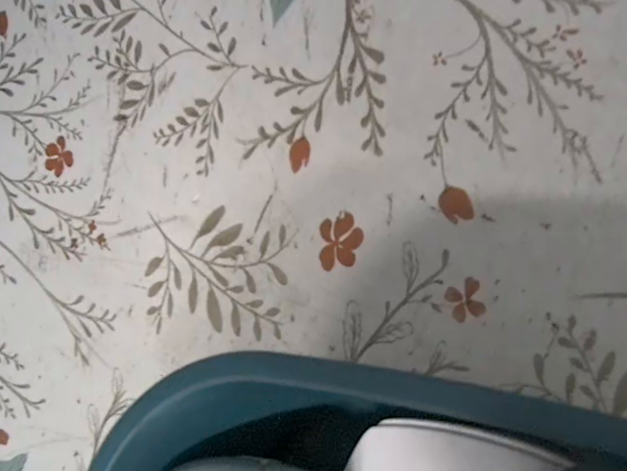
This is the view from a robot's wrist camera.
Of the point at (539, 109) and the point at (150, 409), the one nearer the lens is the point at (150, 409).
Of the point at (342, 127) and the point at (18, 448), the one nearer the lens is the point at (342, 127).
Of the point at (165, 192) and the point at (607, 394), the one nearer the lens is the point at (607, 394).
